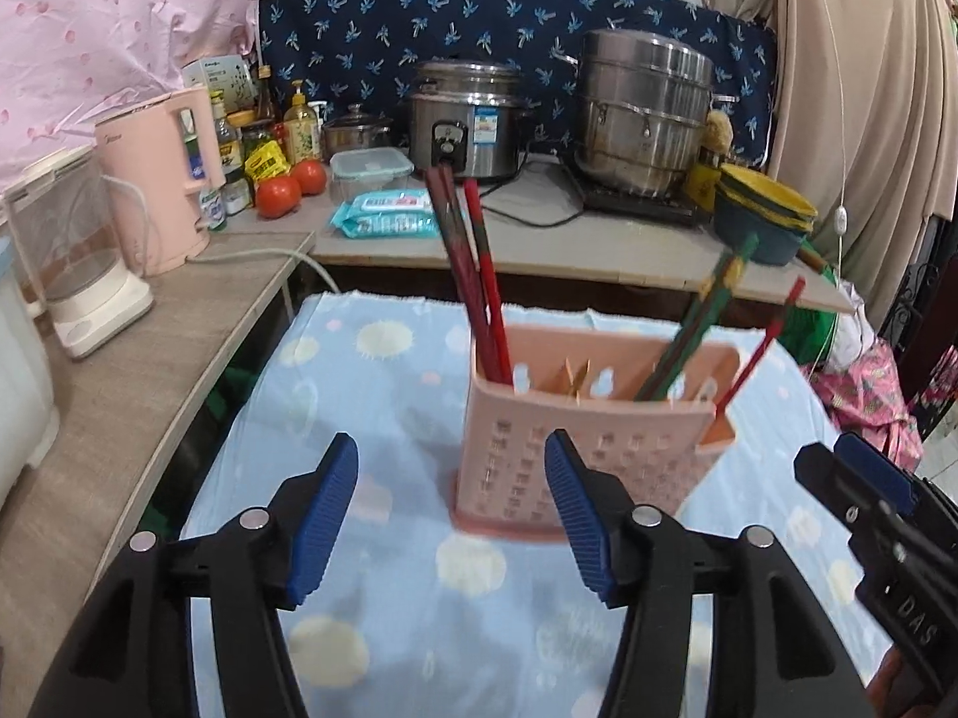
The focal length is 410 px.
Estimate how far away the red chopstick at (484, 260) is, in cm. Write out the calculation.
Real size ≈ 11.4 cm
Endpoints: (468, 178), (508, 377)
Apparent size = sqrt((508 - 468)^2 + (377 - 178)^2) = 203 px
Depth = focal length * real size / apparent size = 410 * 11.4 / 203 = 23.0 cm
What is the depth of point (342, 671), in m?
0.18
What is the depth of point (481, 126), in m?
0.72
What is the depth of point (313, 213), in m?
0.68
